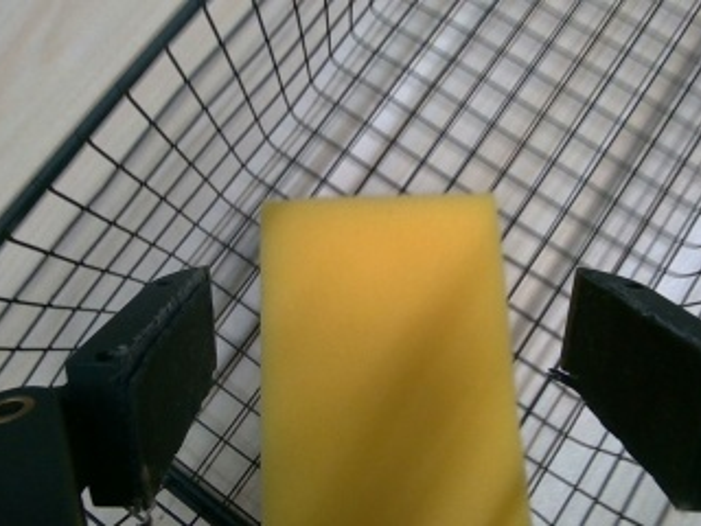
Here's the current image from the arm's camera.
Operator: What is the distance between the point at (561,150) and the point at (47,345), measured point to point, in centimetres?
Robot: 19.2 cm
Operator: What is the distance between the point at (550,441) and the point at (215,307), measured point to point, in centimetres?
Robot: 12.0 cm
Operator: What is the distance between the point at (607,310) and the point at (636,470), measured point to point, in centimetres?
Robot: 10.3 cm
